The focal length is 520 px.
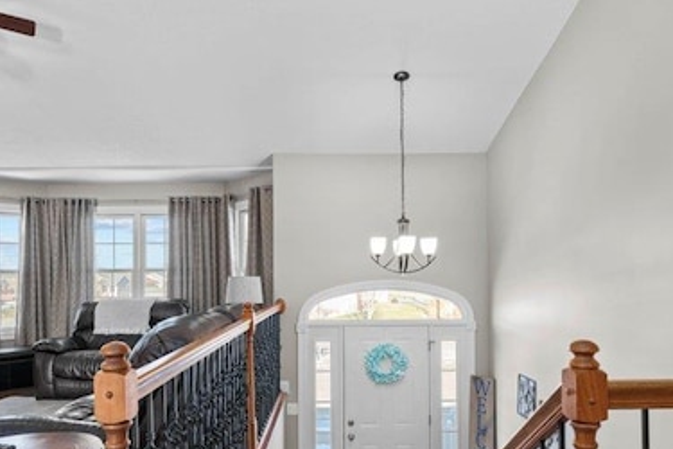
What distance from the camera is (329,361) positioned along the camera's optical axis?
18.3 ft

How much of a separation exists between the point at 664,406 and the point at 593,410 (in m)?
0.17

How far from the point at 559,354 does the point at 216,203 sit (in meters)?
4.98

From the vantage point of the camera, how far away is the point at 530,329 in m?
4.50

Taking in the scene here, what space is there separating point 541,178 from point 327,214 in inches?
88.2

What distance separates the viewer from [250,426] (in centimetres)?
337

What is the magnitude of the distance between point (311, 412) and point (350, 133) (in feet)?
9.67

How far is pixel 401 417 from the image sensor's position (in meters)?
5.53

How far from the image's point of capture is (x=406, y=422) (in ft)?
18.1

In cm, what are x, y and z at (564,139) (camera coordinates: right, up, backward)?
(166, 61, -390)

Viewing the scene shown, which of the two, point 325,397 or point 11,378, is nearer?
point 325,397

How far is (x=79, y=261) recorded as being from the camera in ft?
24.1

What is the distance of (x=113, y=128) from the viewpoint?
543 centimetres

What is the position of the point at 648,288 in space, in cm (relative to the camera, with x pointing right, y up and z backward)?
(172, -36, -289)

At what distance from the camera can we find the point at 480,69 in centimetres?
444

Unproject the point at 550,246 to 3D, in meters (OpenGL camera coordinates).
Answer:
(1.68, -0.19, -4.15)

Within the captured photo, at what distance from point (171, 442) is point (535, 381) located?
11.3 ft

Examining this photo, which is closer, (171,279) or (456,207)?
(456,207)

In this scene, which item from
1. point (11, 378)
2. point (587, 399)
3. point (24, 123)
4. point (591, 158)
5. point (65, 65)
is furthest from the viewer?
point (11, 378)

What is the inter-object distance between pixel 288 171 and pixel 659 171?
3.71 metres

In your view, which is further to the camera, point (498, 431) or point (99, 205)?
point (99, 205)

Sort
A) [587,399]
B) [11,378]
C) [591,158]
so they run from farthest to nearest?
[11,378], [591,158], [587,399]

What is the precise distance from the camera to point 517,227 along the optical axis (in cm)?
485
